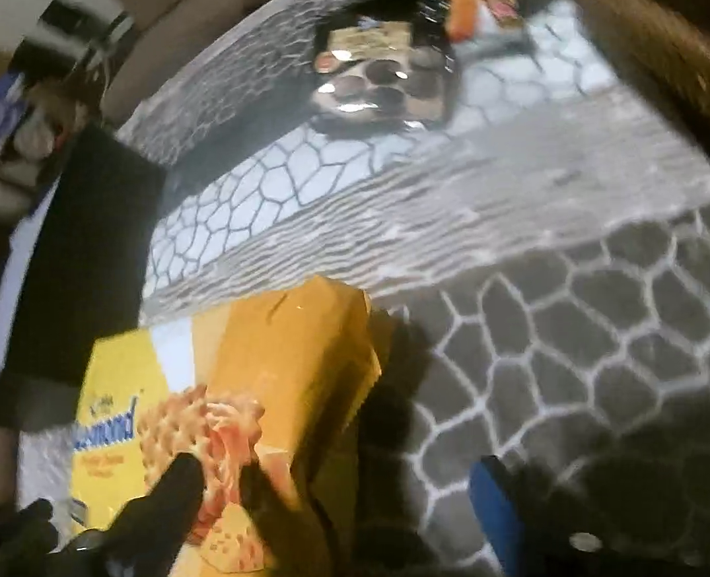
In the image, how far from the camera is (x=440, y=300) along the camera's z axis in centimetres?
19.2

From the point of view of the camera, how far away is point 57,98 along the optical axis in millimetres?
1447

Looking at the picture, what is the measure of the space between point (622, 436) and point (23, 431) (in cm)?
64.4

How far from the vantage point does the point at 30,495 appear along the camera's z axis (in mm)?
396

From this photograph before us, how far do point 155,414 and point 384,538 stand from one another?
4.85 inches

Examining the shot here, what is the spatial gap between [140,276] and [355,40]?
0.287 meters

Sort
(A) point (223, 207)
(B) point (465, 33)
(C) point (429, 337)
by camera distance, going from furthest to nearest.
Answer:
(A) point (223, 207) > (B) point (465, 33) > (C) point (429, 337)

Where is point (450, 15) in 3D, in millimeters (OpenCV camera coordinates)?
(66, -190, 229)

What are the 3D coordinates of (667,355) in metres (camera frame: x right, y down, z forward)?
(0.127, 0.021, 0.127)

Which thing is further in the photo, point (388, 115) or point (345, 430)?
point (388, 115)

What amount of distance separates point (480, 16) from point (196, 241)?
28.4 cm

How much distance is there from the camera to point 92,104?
1.133 metres

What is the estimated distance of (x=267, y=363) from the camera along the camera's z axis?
0.146 m

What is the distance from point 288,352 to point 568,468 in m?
0.118

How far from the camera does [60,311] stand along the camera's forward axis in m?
0.271

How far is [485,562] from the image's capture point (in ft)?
0.432

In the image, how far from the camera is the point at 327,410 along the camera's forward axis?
13.8 centimetres

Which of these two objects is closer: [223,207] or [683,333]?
[683,333]

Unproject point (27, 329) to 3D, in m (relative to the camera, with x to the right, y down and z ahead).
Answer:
(-0.252, 0.021, 0.239)

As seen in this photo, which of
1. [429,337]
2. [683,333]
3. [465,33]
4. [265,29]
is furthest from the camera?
[265,29]

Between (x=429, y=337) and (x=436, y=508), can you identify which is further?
(x=429, y=337)

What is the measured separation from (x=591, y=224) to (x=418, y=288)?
92mm

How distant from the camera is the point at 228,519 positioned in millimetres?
126
